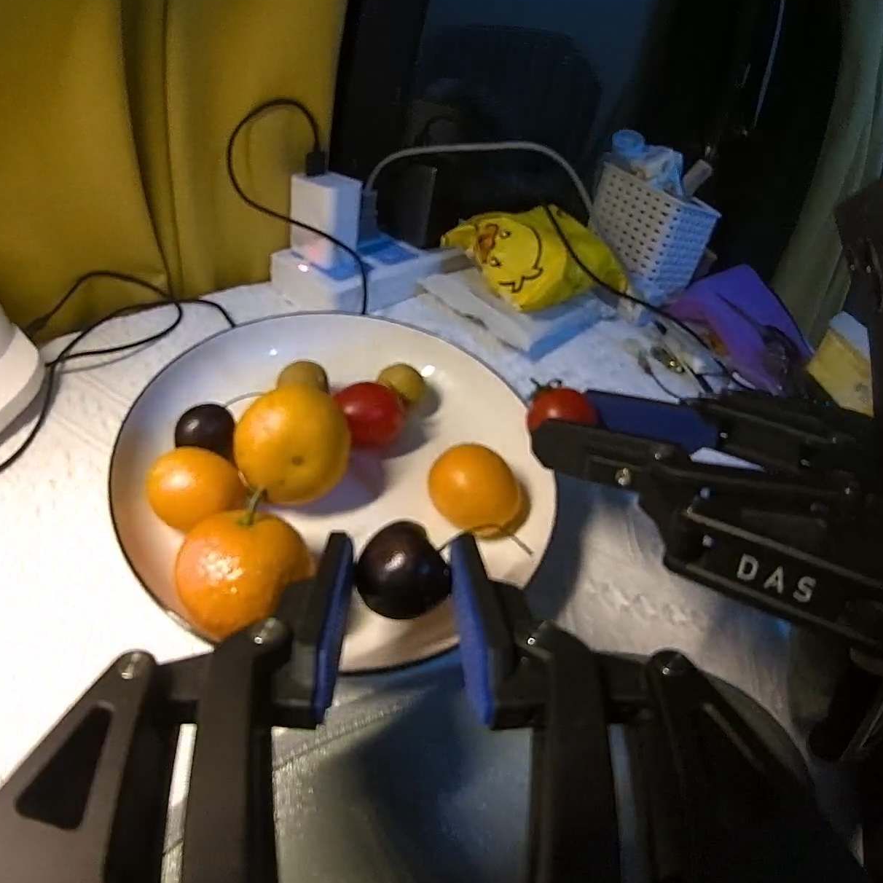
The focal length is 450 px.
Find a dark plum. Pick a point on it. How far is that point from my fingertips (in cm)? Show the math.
Where the fingertips would meet: at (398, 554), depth ≈ 13.1 cm
Dark plum: at (402, 579), depth ≈ 11.1 cm
Forward = object depth - fingertip depth = 11.1 - 13.1 = -2.0 cm
Right of the fingertips ≈ 0.1 cm
Down from the fingertips ≈ 0.2 cm
Distance = √(forward² + right² + down²) = √((-2.0)² + 0.1² + 0.2²) = 2.0 cm
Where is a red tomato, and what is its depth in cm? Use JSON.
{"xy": [371, 413], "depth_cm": 18.2}
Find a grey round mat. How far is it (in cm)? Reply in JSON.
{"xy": [402, 768], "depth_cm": 11.4}
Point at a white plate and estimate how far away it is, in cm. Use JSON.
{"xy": [227, 375], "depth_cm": 20.1}
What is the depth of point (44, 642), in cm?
11.4
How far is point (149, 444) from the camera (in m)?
0.162
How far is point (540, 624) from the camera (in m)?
0.081
